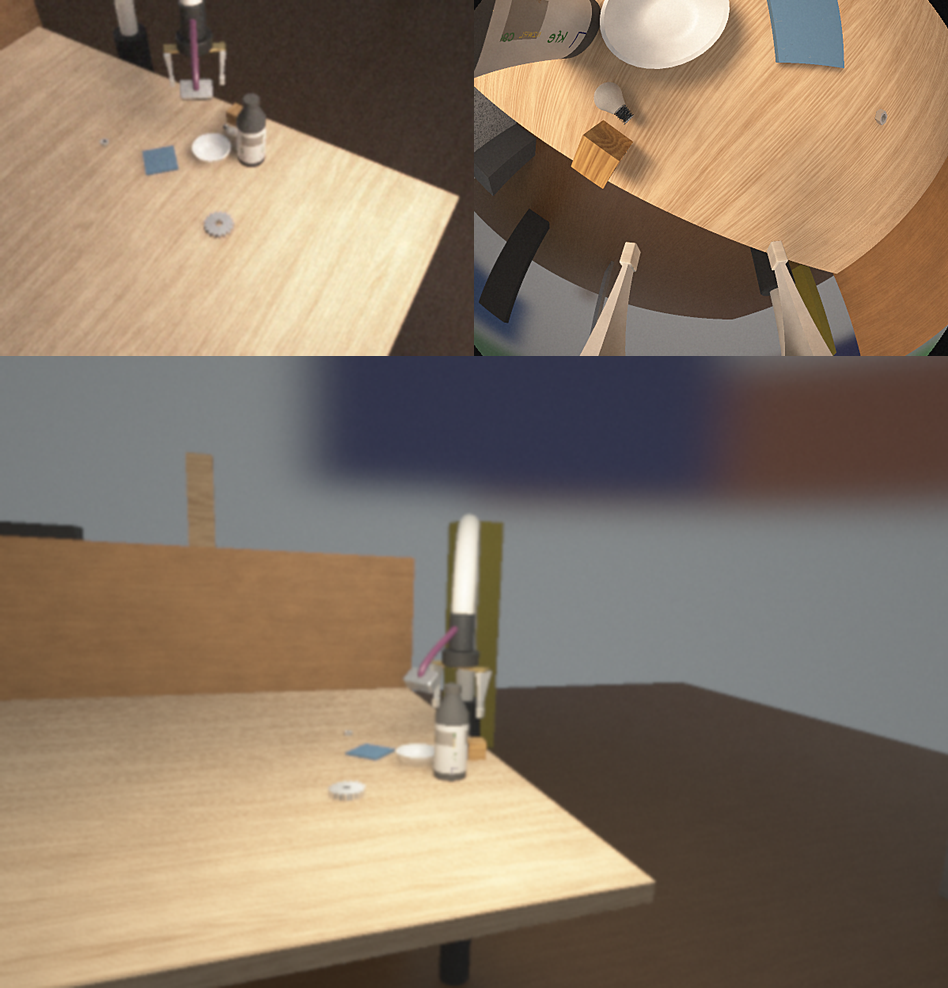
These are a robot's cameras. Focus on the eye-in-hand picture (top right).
Prompt: distance camera the nut @ (x=879, y=115)
Give it in millimetres.
Response: 128

Prompt: Along the viewing direction, how far away is the cube @ (x=601, y=153) (millimetres)?
Response: 109

Prompt: Has point (x=556, y=87) got more than 200 mm of space between it and the camera? Yes or no?
Response: No.

Prompt: At what distance from the camera does the bowl @ (x=662, y=24) appear (millimetres)?
Response: 87

Prompt: From this vantage point, how far off is the tile @ (x=805, y=26) (millimetres)?
Response: 87

